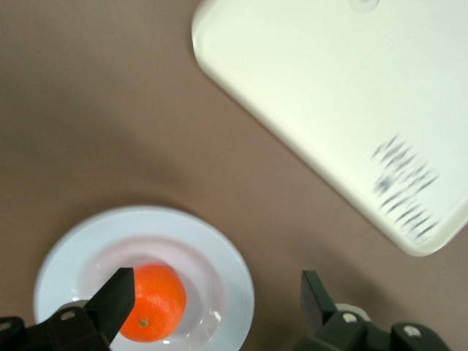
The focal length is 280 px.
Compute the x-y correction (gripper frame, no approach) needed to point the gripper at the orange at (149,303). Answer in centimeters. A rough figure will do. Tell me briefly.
You'd move 7 centimeters to the left and 6 centimeters down.
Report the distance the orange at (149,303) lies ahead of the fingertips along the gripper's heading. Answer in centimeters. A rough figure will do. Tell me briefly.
Looks like 9 centimeters.
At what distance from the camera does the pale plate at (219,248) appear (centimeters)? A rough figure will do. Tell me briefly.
30 centimeters.
